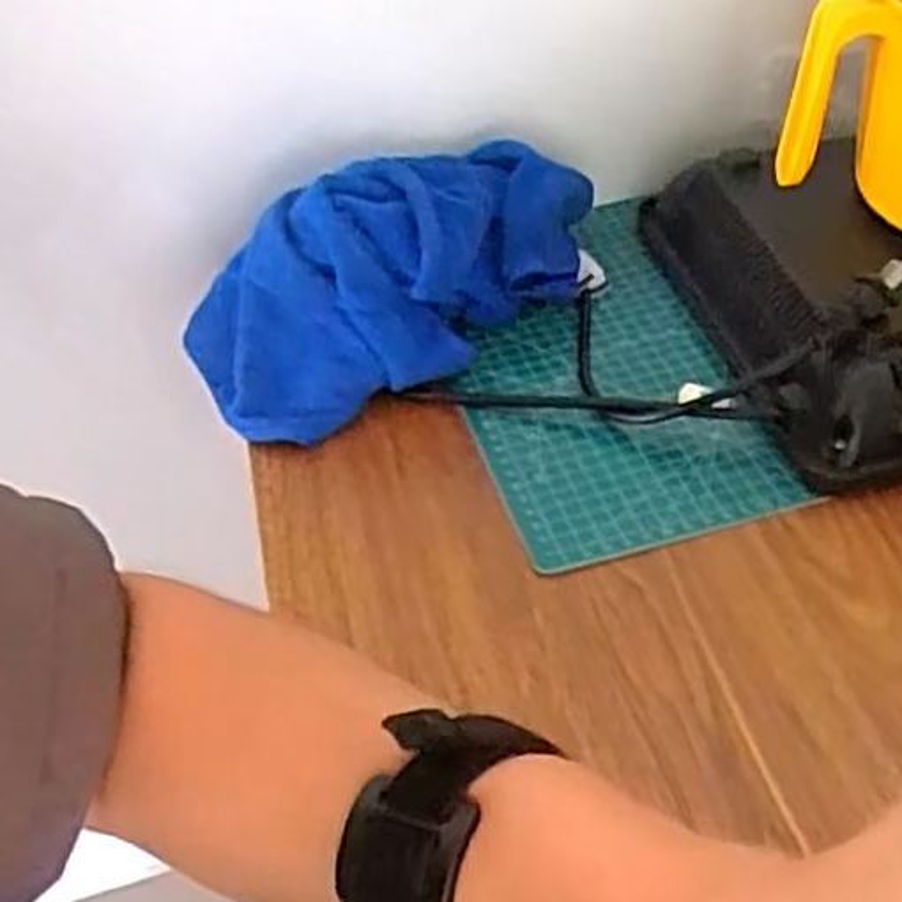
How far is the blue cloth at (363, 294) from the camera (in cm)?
61.1
